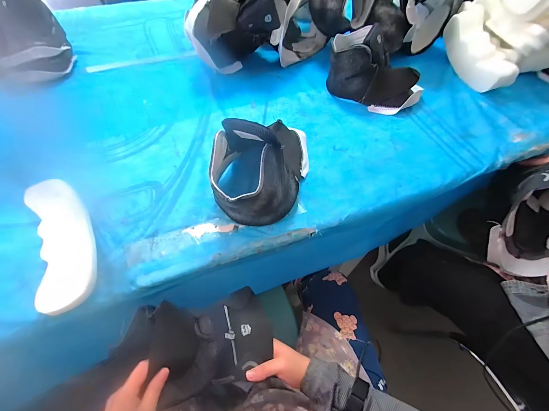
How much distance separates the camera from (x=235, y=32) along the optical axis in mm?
697

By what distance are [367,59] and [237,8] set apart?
1.190 feet

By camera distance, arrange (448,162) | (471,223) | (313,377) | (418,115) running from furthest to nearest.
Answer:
(471,223)
(418,115)
(448,162)
(313,377)

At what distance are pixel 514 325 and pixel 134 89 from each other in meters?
1.187

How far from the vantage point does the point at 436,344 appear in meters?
1.044

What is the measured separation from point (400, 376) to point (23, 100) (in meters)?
1.790

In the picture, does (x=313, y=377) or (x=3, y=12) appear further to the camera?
(x=3, y=12)

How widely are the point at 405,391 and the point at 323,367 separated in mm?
1108

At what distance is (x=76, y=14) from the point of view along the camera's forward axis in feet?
3.359

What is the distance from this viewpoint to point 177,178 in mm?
578

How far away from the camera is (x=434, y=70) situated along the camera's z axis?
0.820 m

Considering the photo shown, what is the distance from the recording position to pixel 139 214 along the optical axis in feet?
1.720

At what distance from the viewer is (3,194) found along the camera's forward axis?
1.784 ft

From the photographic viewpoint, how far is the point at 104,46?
0.901 meters

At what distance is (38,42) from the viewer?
0.772m

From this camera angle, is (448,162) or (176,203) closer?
(176,203)

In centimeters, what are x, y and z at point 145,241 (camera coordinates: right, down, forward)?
(-24.4, 6.7, 49.0)

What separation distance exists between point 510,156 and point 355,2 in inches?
23.87

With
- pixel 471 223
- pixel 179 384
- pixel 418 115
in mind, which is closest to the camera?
pixel 179 384

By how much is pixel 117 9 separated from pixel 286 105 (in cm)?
90.5

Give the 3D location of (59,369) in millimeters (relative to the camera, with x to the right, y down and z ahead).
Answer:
(-387, 296, 468)

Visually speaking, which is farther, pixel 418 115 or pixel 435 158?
pixel 418 115

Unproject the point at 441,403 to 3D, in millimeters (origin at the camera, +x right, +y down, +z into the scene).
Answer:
(691, 822, 1075)
